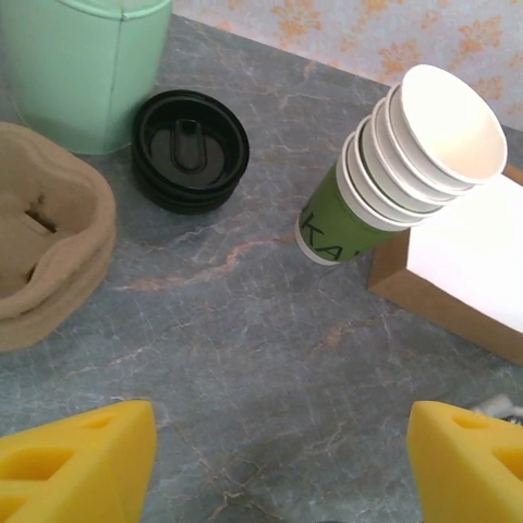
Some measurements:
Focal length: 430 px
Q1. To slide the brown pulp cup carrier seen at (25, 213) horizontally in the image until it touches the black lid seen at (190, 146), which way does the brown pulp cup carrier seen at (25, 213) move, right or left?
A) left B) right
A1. B

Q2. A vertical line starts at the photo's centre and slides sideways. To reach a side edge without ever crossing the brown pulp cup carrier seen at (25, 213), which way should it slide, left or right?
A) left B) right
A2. B

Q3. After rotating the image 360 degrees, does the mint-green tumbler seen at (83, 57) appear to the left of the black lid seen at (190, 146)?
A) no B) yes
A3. B

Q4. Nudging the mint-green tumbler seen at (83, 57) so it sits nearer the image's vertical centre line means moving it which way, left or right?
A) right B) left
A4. A

